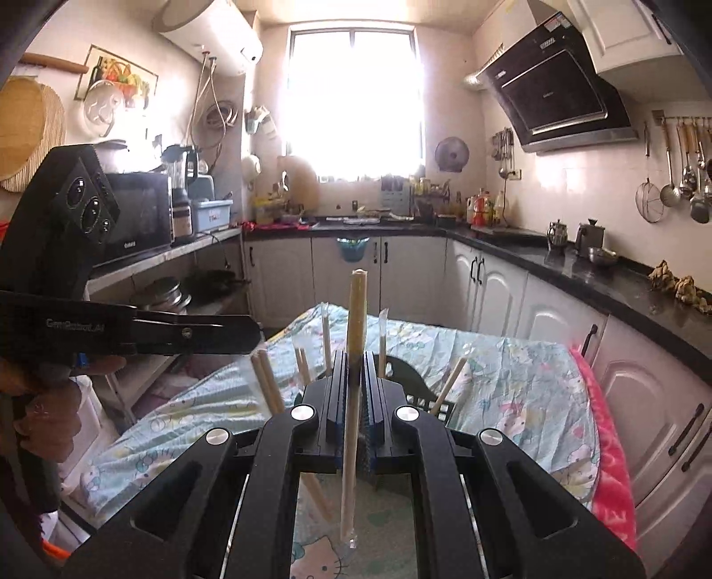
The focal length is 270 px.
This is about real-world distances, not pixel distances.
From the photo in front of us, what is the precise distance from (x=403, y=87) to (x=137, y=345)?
8.232ft

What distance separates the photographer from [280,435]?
67 millimetres

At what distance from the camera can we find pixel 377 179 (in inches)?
78.37

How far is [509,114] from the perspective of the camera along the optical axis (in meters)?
1.19

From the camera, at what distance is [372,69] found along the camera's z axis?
1763 millimetres

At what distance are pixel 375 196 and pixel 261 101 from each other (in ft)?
4.13

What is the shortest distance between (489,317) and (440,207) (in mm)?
1136

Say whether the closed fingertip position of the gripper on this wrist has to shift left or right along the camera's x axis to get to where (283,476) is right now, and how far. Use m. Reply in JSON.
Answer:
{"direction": "left", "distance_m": 0.018}

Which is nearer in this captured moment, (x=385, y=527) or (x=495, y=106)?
(x=385, y=527)

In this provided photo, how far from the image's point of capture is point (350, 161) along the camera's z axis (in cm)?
199.5

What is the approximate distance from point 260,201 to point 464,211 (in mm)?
1566

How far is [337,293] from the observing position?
5.494 feet

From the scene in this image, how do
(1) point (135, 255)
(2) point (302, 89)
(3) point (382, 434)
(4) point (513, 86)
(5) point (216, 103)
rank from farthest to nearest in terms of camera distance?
(2) point (302, 89)
(5) point (216, 103)
(4) point (513, 86)
(1) point (135, 255)
(3) point (382, 434)

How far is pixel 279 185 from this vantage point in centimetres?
166.5

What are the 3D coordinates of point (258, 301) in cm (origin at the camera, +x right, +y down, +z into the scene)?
(-61.1, 5.9, 168.5)

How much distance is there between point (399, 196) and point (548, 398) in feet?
6.14

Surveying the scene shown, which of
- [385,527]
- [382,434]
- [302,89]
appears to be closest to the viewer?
[382,434]

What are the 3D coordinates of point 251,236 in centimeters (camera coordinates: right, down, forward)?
(-61.8, -33.7, 154.9)

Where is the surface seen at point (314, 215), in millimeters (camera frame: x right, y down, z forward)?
(-303, -597, 2048)

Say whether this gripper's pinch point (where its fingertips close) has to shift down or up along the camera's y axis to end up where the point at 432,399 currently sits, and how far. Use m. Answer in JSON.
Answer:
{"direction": "down", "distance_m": 0.087}

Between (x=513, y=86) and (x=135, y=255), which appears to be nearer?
(x=135, y=255)

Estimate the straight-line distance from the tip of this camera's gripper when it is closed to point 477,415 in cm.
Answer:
37.5

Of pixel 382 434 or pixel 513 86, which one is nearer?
pixel 382 434

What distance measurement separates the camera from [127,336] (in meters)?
0.07

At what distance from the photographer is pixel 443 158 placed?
190.0 cm

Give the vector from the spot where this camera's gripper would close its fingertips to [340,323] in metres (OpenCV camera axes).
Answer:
(-0.036, 0.048, 0.611)

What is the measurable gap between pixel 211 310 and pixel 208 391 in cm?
87.0
